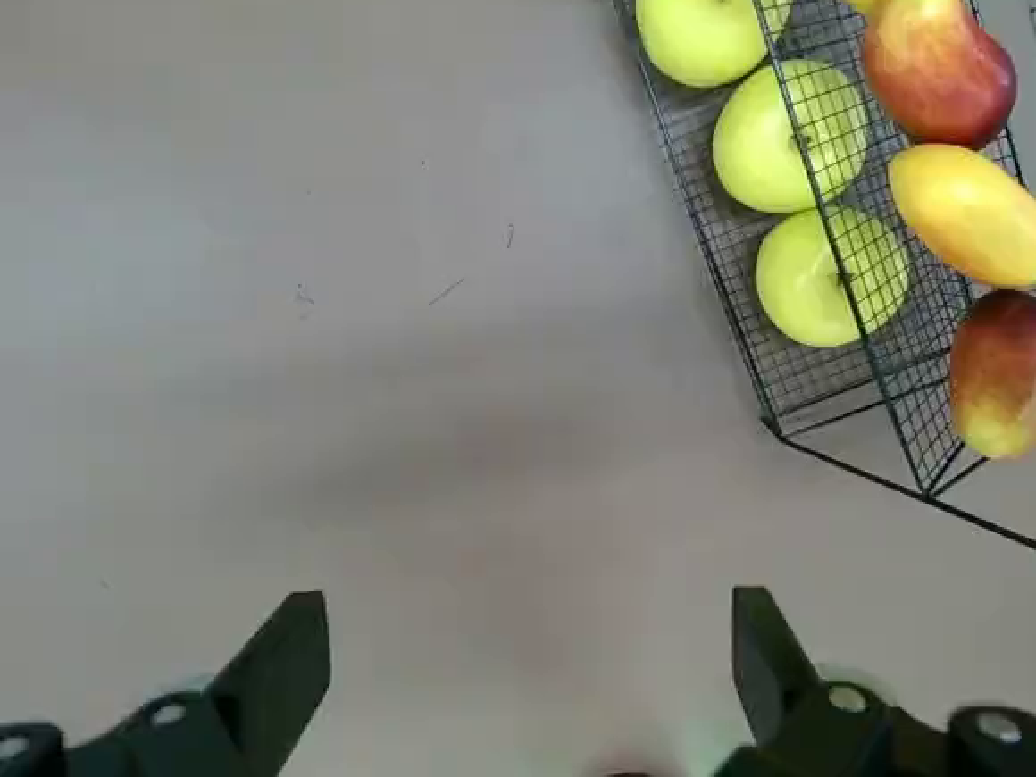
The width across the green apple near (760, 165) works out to 10 cm.
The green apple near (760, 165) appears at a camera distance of 49 cm.
